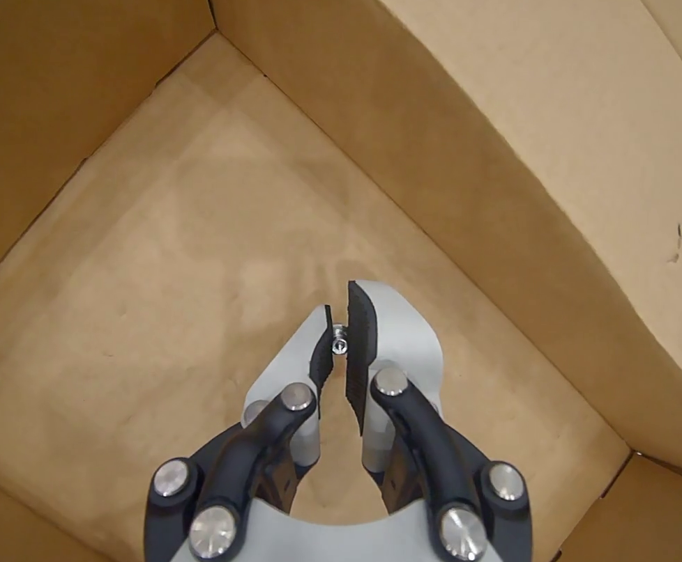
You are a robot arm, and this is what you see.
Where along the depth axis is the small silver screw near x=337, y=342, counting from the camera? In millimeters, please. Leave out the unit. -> 122
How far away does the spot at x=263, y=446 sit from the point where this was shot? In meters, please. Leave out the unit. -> 0.073
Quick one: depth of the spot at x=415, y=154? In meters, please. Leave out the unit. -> 0.126
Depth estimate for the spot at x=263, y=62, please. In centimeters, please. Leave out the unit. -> 14.3
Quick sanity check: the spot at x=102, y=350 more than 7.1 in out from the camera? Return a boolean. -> False
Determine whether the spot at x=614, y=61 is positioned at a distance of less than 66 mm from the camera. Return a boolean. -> False
